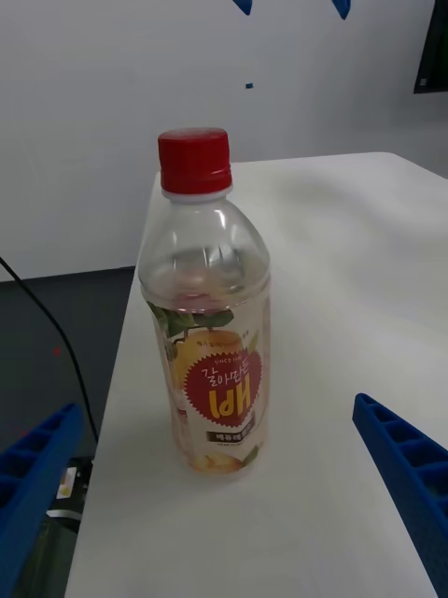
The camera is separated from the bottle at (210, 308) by 17 centimetres.
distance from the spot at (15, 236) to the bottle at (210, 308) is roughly 199 centimetres
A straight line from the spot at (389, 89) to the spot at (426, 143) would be 36 centimetres long.
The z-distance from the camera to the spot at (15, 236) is 184 centimetres.
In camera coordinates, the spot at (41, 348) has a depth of 154 centimetres.
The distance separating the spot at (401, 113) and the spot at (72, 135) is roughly 156 centimetres.
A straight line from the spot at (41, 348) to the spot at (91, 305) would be 33 centimetres long.
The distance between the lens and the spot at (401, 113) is 176 centimetres.
